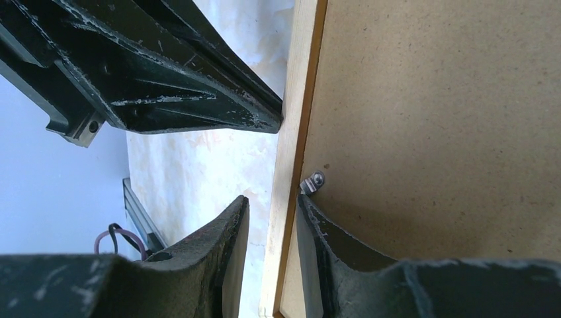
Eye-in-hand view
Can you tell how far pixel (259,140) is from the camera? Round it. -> 20 cm
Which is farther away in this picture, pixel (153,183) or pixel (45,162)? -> pixel (45,162)
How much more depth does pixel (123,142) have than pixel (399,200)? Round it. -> 49 cm
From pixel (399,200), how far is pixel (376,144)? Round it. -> 2 cm
